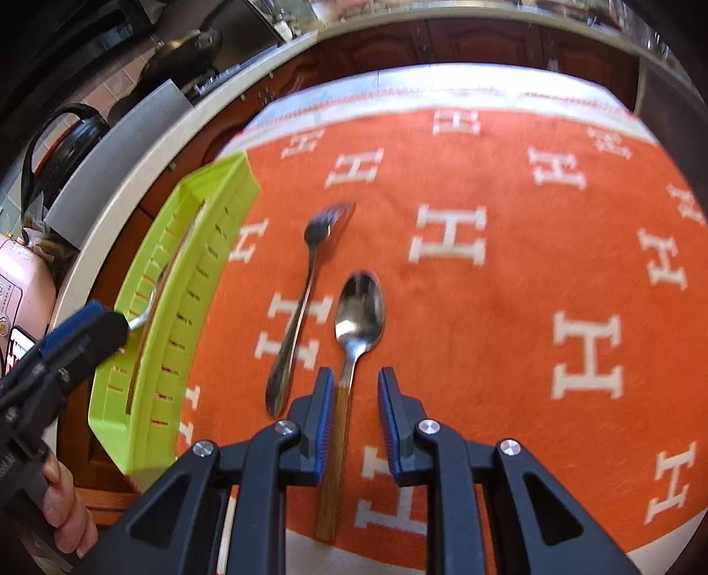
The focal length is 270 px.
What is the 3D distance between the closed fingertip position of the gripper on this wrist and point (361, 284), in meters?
0.052

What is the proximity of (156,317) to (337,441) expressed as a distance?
14.4 centimetres

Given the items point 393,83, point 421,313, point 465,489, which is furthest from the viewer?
point 393,83

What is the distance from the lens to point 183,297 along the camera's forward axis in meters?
0.175

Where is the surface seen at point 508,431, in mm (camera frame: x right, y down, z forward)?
(72, 59, 102)

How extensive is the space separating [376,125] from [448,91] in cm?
11.8

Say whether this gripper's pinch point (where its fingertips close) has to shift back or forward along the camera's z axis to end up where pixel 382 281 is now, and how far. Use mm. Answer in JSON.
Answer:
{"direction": "forward", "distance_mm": 30}

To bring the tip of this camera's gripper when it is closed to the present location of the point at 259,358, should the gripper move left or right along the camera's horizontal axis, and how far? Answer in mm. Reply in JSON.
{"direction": "left", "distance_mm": 62}

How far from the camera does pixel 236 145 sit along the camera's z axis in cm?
35.8

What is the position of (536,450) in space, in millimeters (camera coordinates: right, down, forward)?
(85, 68, 92)

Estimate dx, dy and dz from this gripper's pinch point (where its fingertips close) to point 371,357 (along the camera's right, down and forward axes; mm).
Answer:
(8, -9, 12)

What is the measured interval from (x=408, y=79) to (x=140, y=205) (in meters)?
0.455

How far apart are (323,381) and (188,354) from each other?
5.46 inches

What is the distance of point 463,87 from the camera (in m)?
0.242

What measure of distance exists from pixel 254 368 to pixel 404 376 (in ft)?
0.311

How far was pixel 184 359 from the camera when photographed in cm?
17.7

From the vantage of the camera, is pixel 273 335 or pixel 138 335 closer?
pixel 273 335

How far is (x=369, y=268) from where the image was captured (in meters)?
0.166

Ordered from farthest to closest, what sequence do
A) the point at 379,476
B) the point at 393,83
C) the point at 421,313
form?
the point at 393,83
the point at 421,313
the point at 379,476

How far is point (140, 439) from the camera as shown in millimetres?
124

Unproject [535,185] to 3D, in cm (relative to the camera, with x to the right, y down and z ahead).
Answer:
(13.2, -8.7, 15.1)

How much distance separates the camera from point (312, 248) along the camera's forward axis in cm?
17.1

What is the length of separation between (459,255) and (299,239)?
0.117 metres

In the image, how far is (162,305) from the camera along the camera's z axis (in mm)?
154

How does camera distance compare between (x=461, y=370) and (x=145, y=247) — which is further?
(x=145, y=247)

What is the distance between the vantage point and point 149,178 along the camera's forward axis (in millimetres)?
293
